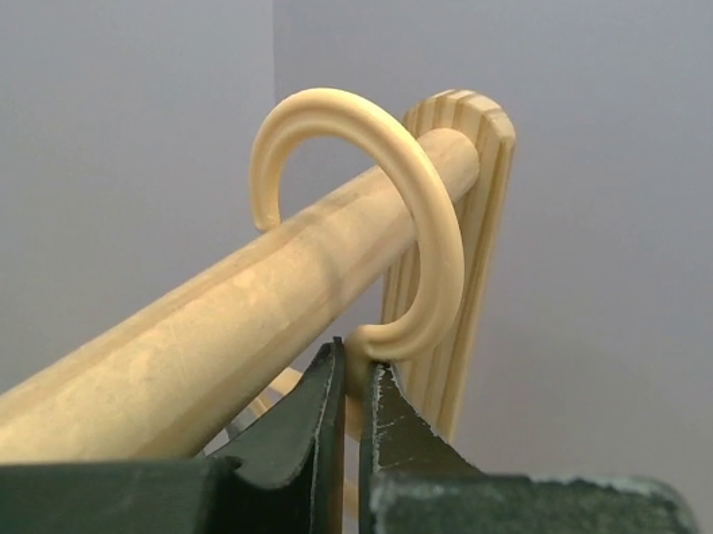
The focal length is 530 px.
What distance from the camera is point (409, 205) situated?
109mm

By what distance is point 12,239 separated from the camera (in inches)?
13.53

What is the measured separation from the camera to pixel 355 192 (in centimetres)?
15.2

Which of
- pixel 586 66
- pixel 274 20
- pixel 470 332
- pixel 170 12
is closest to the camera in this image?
pixel 470 332

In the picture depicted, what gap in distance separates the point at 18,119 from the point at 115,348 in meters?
0.304

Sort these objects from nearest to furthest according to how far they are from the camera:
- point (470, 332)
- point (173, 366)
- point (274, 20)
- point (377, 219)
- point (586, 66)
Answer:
point (173, 366) → point (377, 219) → point (470, 332) → point (586, 66) → point (274, 20)

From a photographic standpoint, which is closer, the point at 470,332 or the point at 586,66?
the point at 470,332

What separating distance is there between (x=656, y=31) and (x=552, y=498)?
32.7 cm

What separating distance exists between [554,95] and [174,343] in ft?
0.983

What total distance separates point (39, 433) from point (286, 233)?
6.7cm

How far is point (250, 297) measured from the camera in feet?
0.357

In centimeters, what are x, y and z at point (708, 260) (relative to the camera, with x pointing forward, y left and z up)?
(31.4, -22.0, 0.4)

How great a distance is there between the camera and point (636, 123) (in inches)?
11.97

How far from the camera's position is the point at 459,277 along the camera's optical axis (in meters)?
0.111

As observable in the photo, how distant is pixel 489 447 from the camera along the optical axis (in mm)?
463

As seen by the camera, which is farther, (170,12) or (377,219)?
(170,12)

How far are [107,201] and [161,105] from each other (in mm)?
79

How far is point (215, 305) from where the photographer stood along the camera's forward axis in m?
0.104

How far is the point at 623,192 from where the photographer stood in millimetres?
323

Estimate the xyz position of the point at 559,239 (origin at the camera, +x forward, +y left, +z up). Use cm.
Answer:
(35.5, -14.0, 1.9)

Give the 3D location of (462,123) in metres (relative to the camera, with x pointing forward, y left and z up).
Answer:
(0.201, -0.041, 0.055)

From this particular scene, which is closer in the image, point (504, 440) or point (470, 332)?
point (470, 332)

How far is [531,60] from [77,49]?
0.929 feet
